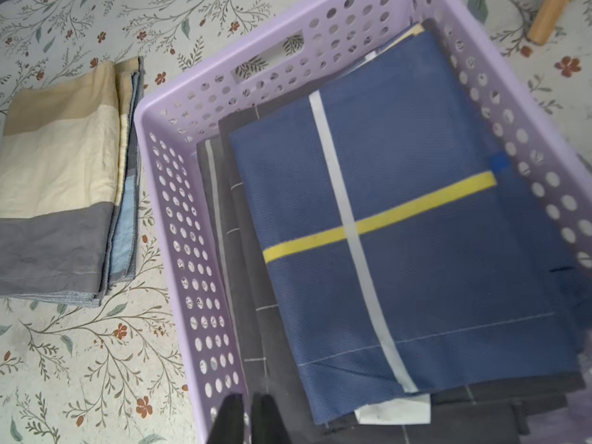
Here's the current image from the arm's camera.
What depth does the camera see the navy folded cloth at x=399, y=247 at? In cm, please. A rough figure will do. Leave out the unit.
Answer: 22
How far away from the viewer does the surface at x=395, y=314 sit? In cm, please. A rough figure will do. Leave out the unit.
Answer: 21
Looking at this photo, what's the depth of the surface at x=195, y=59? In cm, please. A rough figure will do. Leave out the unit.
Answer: 39
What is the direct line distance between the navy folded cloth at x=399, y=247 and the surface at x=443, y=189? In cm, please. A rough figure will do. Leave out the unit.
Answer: 4
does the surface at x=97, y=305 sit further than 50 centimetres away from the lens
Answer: No.
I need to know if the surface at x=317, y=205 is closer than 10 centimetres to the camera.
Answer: No.
